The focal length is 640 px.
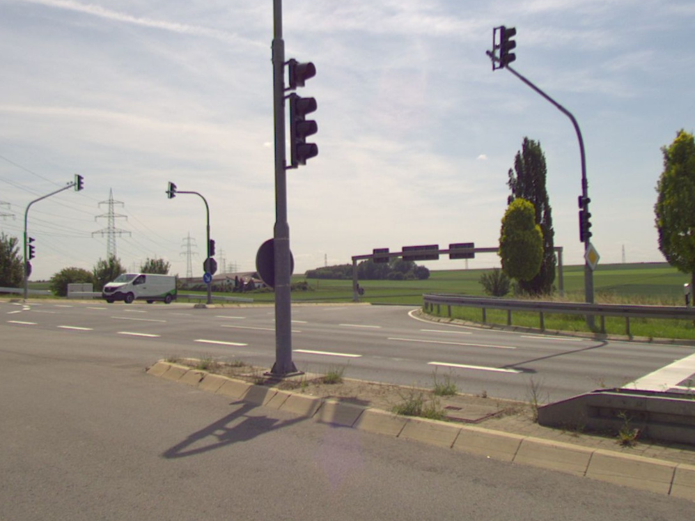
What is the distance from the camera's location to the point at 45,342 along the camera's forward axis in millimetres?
13311

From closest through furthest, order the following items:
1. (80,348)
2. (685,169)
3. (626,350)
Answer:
(80,348)
(626,350)
(685,169)

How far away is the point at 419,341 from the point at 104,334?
795 centimetres

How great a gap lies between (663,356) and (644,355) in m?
0.38

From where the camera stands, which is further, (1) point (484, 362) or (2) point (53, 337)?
(2) point (53, 337)

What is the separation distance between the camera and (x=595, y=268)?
1869 cm

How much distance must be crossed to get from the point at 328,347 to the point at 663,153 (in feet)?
44.5

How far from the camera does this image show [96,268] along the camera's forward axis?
233 ft

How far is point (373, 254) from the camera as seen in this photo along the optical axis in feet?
264

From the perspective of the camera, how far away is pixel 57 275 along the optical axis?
249 feet

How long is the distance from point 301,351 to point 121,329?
756 cm

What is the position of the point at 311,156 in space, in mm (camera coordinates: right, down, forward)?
(-448, -1208, 7617)

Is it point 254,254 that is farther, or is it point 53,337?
point 53,337

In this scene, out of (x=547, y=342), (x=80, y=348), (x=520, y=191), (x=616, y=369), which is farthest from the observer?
(x=520, y=191)

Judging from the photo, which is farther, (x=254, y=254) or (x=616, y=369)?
(x=616, y=369)

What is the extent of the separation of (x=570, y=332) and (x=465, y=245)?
2228 inches

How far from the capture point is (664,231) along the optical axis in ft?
68.6

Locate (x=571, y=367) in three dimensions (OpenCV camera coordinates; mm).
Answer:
(3631, 1689, 10774)

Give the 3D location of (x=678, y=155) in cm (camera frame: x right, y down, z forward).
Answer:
(1011, -313, 2046)

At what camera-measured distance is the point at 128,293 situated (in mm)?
38802

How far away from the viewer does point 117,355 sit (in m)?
11.2

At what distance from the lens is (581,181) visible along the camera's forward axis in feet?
62.6

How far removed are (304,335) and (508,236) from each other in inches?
830
